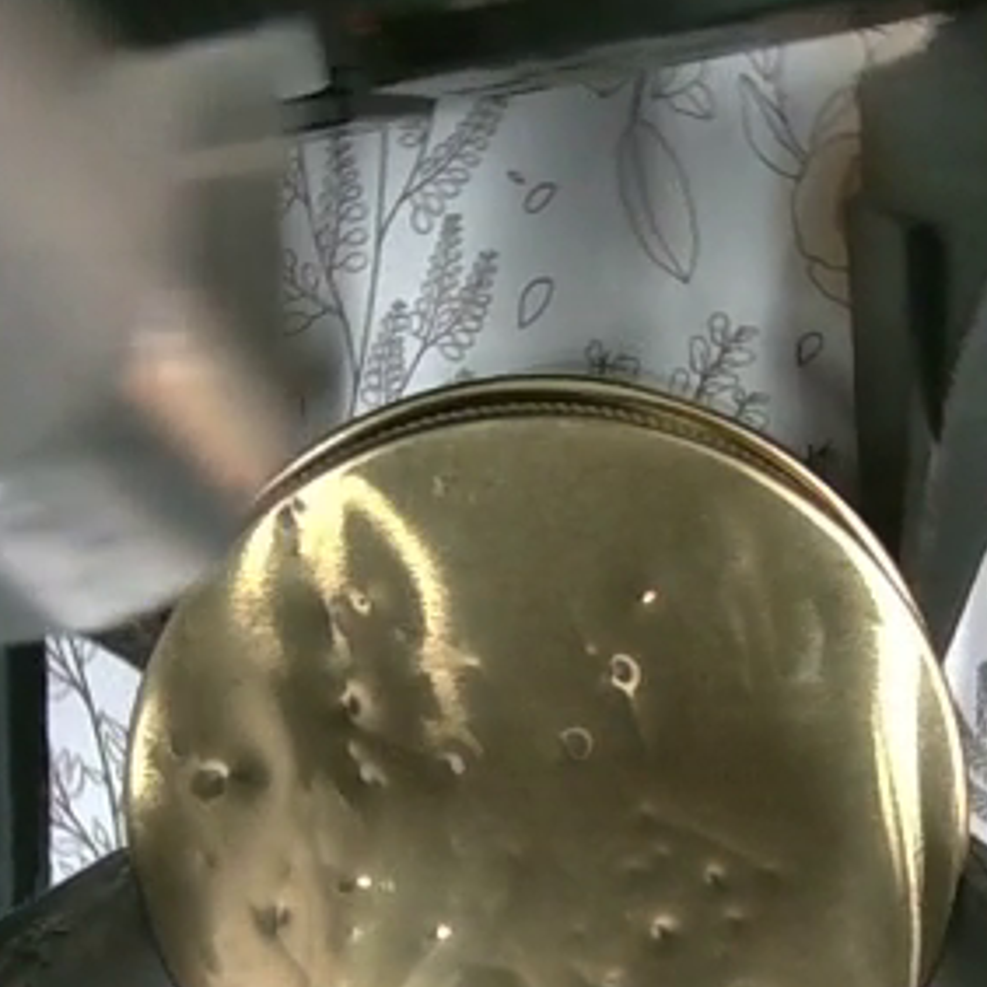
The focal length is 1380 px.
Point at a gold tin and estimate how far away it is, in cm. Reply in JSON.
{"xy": [551, 803], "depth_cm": 12.8}
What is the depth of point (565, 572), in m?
0.123
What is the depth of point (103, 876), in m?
0.130
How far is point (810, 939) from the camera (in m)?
0.131
